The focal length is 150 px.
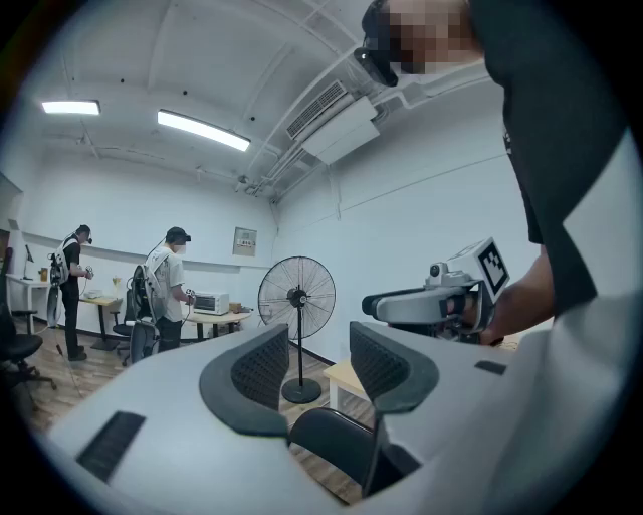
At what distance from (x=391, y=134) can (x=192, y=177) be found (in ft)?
11.755

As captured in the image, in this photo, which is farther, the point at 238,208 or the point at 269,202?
the point at 269,202

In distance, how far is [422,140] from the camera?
1316 mm

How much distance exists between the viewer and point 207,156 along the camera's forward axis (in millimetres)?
2167

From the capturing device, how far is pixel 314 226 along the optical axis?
2.546 m

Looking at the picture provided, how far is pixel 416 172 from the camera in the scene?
1.385 meters

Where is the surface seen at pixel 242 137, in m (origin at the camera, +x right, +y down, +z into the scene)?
(-0.971, -1.462, 1.516)

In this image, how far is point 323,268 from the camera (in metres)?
1.577

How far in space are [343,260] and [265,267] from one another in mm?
1999

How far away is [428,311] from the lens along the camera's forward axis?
11.6cm

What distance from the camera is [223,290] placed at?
266.3 centimetres

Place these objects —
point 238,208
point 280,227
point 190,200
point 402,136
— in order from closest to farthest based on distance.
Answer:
1. point 402,136
2. point 190,200
3. point 238,208
4. point 280,227

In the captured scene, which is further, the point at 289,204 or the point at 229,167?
the point at 289,204

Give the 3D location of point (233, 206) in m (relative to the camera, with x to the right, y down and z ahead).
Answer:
(-1.838, -0.991, 2.916)

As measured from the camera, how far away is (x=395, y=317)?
0.419ft

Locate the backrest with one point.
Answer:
[337,442]

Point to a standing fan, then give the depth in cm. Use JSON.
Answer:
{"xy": [296, 302], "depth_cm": 139.6}

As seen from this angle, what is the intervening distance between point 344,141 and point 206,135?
175.8cm

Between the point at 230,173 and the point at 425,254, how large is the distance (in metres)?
3.409
